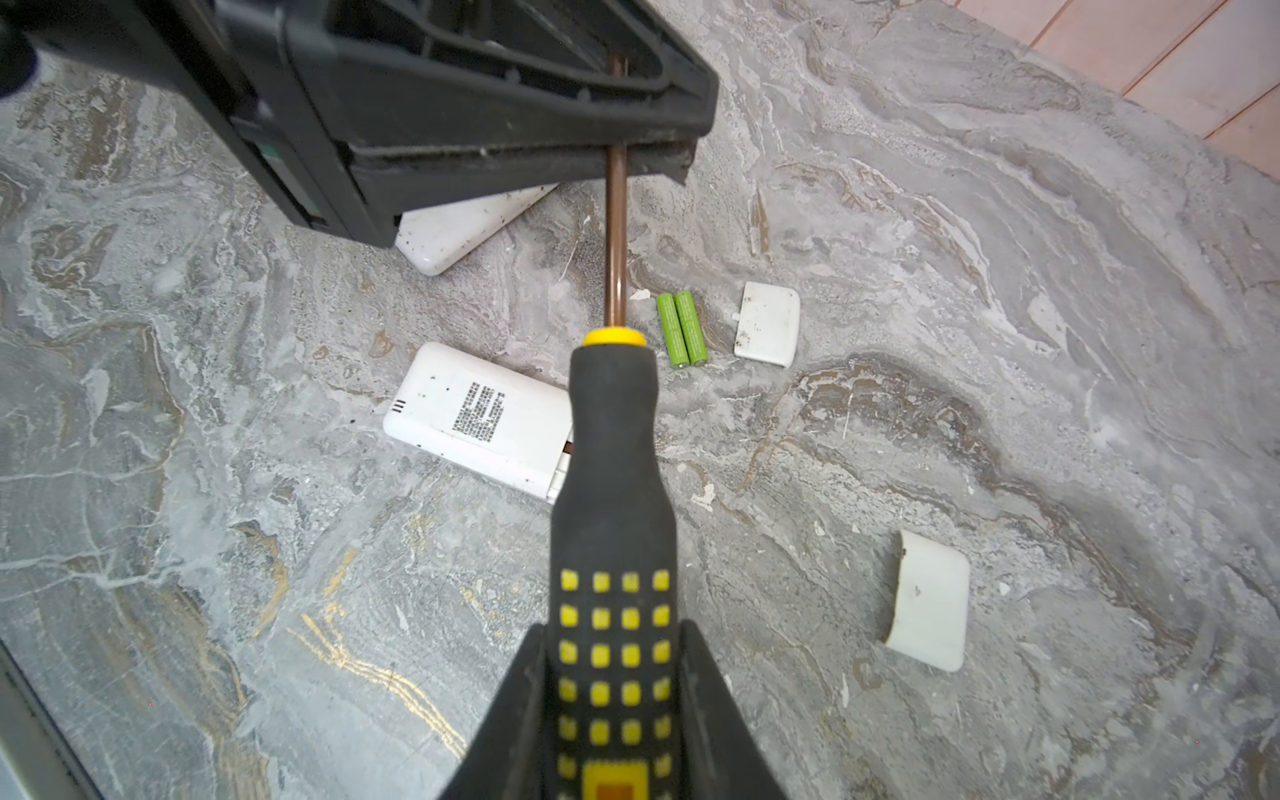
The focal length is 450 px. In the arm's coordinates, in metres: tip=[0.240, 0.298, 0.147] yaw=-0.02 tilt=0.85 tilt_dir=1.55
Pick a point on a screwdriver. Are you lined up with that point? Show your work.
Screwdriver: pixel (610, 485)
Going straight down, the gripper lands at: (602, 647)
Offset right in the picture ≈ 0.000 m
Offset up in the picture ≈ 0.026 m
Picture right, in the arm's axes = (cos(yaw), sin(yaw)) = (cos(-0.02), sin(-0.02)) = (1.000, -0.020)
Picture up, in the arm's axes = (-sin(yaw), cos(yaw)) = (0.020, 1.000)
Move = offset right × picture right + offset up × picture up = 0.000 × (1.000, -0.020) + 0.026 × (0.020, 1.000) = (0.001, 0.026) m
New position = tip + move = (0.240, 0.298) + (0.001, 0.026) = (0.241, 0.324) m
Distance to move = √(0.001² + 0.026²) = 0.026 m
Lined up (within 0.02 m)? 0.026 ≥ 0.02, so no
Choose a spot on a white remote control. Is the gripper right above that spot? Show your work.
White remote control: pixel (485, 415)
Going straight down, the gripper lands at: (602, 647)
Offset right in the picture ≈ -0.060 m
Offset up in the picture ≈ 0.087 m
Picture right, in the arm's axes = (cos(yaw), sin(yaw)) = (cos(-0.02), sin(-0.02)) = (1.000, -0.020)
Picture up, in the arm's axes = (-sin(yaw), cos(yaw)) = (0.020, 1.000)
Move = offset right × picture right + offset up × picture up = -0.060 × (1.000, -0.020) + 0.087 × (0.020, 1.000) = (-0.058, 0.088) m
New position = tip + move = (0.240, 0.298) + (-0.058, 0.088) = (0.182, 0.386) m
Distance to move = √((-0.058)² + 0.088²) = 0.105 m
Lined up (within 0.02 m)? 0.105 ≥ 0.02, so no
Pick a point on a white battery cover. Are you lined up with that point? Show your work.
White battery cover: pixel (767, 332)
Going straight down, the gripper lands at: (602, 647)
Offset right in the picture ≈ 0.097 m
Offset up in the picture ≈ 0.140 m
Picture right, in the arm's axes = (cos(yaw), sin(yaw)) = (cos(-0.02), sin(-0.02)) = (1.000, -0.020)
Picture up, in the arm's axes = (-sin(yaw), cos(yaw)) = (0.020, 1.000)
Move = offset right × picture right + offset up × picture up = 0.097 × (1.000, -0.020) + 0.140 × (0.020, 1.000) = (0.100, 0.138) m
New position = tip + move = (0.240, 0.298) + (0.100, 0.138) = (0.340, 0.436) m
Distance to move = √(0.100² + 0.138²) = 0.170 m
Lined up (within 0.02 m)? 0.170 ≥ 0.02, so no
